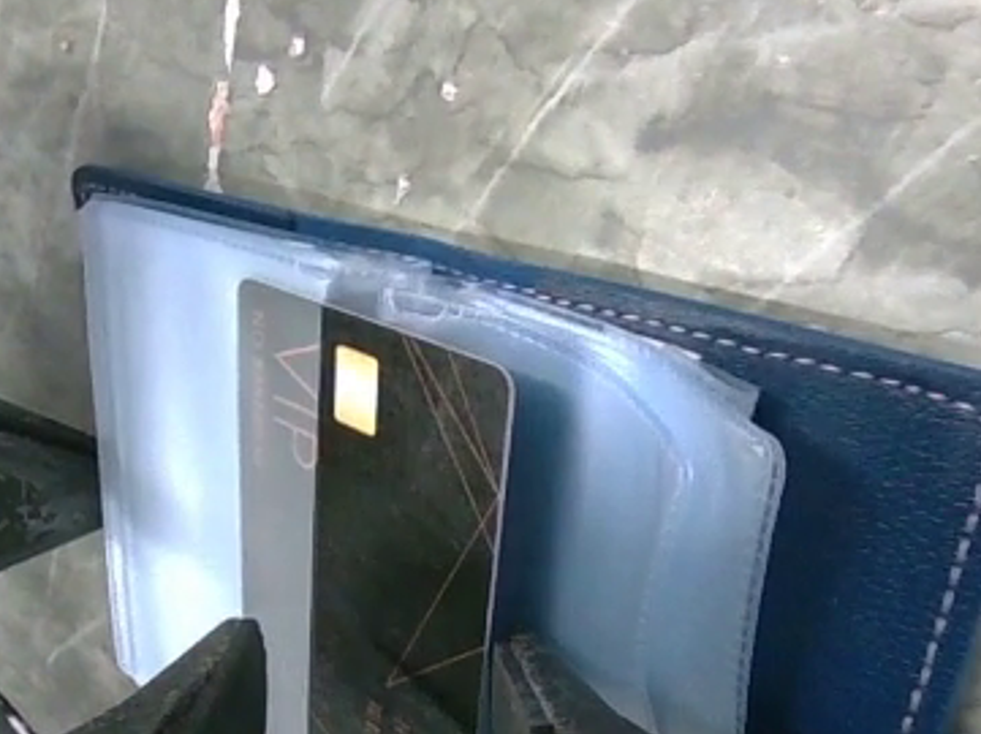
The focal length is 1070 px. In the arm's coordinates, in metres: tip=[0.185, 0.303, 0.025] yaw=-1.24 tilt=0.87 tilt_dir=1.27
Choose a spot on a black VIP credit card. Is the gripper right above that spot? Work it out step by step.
Black VIP credit card: pixel (414, 420)
Going straight down, the gripper lands at: (405, 631)
Offset right in the image ~ 0.001 m
Offset up in the image ~ 0.031 m
Image right, in the arm's axes = (cos(yaw), sin(yaw)) = (cos(-1.24), sin(-1.24)) = (0.325, -0.946)
Image up, in the arm's axes = (-sin(yaw), cos(yaw)) = (0.946, 0.325)
Move = offset right * image right + offset up * image up = 0.001 * (0.325, -0.946) + 0.031 * (0.946, 0.325) = (0.030, 0.009) m
Target = tip + move = (0.185, 0.303) + (0.030, 0.009) = (0.215, 0.312) m
Length of the move = sqrt(0.030**2 + 0.009**2) = 0.031 m
Lined up (within 0.02 m)? 0.031 >= 0.02, so no
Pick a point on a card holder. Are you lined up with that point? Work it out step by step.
Card holder: pixel (908, 447)
Going straight down, the gripper lands at: (405, 631)
Offset right in the image ~ 0.058 m
Offset up in the image ~ 0.038 m
Image right, in the arm's axes = (cos(yaw), sin(yaw)) = (cos(-1.24), sin(-1.24)) = (0.325, -0.946)
Image up, in the arm's axes = (-sin(yaw), cos(yaw)) = (0.946, 0.325)
Move = offset right * image right + offset up * image up = 0.058 * (0.325, -0.946) + 0.038 * (0.946, 0.325) = (0.055, -0.043) m
Target = tip + move = (0.185, 0.303) + (0.055, -0.043) = (0.240, 0.260) m
Length of the move = sqrt(0.055**2 + (-0.043)**2) = 0.070 m
Lined up (within 0.02 m)? 0.070 >= 0.02, so no
